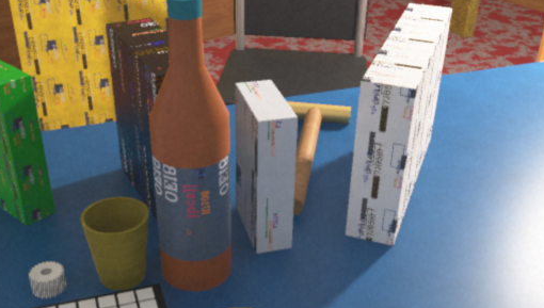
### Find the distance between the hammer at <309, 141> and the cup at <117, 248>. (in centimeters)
36.6 cm

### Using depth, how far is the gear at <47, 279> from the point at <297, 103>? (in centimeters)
49.7 cm

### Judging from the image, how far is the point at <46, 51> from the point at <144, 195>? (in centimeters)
183.4 cm

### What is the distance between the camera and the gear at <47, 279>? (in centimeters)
68.6 cm

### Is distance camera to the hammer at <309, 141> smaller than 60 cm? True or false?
false

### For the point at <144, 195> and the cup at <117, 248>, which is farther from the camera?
the point at <144, 195>

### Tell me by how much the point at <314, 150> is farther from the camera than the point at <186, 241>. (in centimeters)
26.9 cm

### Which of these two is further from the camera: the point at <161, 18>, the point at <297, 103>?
the point at <161, 18>

